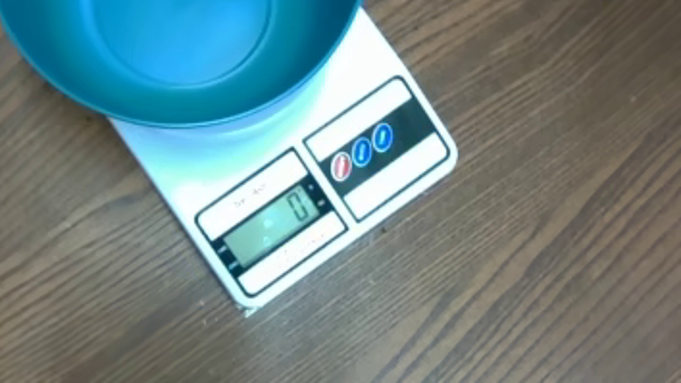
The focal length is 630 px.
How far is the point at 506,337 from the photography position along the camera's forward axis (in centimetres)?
37.8

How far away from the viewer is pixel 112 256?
13.27 inches

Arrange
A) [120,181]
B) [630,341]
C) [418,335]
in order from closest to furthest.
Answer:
1. [120,181]
2. [418,335]
3. [630,341]

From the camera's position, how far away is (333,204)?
35.0 centimetres

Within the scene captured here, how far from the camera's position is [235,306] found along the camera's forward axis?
13.68 inches

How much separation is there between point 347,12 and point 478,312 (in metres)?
0.192

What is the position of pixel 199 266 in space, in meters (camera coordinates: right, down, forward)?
(-0.081, 0.043, 0.346)

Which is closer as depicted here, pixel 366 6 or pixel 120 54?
pixel 120 54

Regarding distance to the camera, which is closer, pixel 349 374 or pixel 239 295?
pixel 239 295

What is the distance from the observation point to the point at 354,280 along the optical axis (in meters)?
0.364

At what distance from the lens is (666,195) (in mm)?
410

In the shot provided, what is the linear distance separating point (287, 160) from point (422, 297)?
0.112 m

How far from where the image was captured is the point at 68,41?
0.969ft

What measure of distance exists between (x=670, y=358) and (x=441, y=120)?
0.194 meters

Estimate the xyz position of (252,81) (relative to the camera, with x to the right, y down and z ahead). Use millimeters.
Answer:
(-47, -58, 333)

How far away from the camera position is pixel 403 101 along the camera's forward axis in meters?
0.364

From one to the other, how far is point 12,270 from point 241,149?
5.74 inches

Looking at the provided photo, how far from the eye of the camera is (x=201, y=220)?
33.0cm

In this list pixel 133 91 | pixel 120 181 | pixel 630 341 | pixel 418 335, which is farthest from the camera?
pixel 630 341

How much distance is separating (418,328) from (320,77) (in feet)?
0.501

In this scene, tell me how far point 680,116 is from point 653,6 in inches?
2.76

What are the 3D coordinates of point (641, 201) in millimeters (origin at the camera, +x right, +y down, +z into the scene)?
(177, 7, 407)
